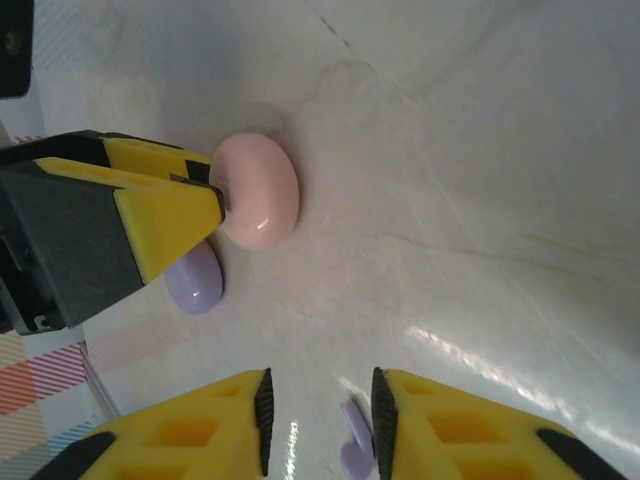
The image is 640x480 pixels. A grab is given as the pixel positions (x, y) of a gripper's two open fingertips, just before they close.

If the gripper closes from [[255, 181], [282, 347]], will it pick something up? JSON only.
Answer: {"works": false, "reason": "finger_hits_object"}

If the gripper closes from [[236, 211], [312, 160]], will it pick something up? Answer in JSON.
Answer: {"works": true}

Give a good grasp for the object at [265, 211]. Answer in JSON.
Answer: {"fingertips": [[219, 197], [333, 146]]}

